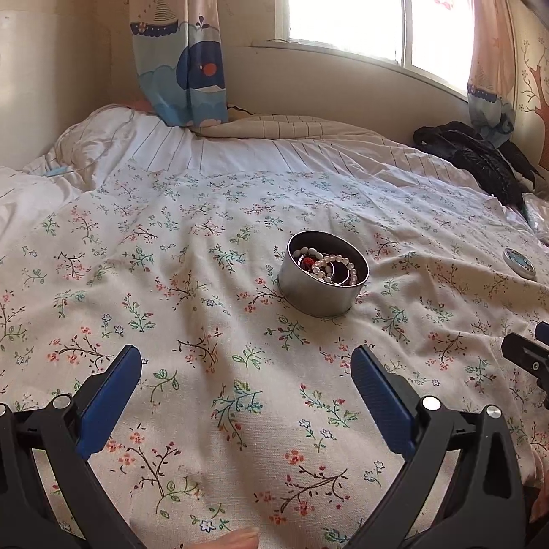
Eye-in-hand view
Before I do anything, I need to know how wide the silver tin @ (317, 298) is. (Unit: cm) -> 8.8 cm or so.
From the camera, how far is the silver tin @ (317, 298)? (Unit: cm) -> Around 25.9 cm.
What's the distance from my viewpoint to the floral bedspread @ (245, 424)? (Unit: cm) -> Around 15.1 cm.
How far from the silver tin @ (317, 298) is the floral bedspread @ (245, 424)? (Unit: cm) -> approx 15.1 cm
